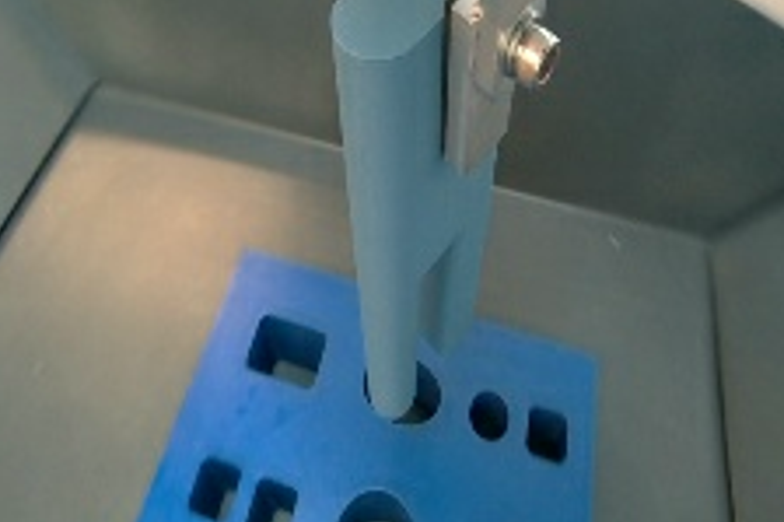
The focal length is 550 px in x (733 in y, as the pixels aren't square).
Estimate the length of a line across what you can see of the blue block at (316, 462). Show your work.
True size ≈ 23.1 cm
Edge pixels: (165, 458), (588, 470)
Apparent size = √((588 − 165)² + (470 − 458)²) = 423 px
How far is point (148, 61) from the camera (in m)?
0.46
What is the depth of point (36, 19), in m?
0.45
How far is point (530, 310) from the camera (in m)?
0.40
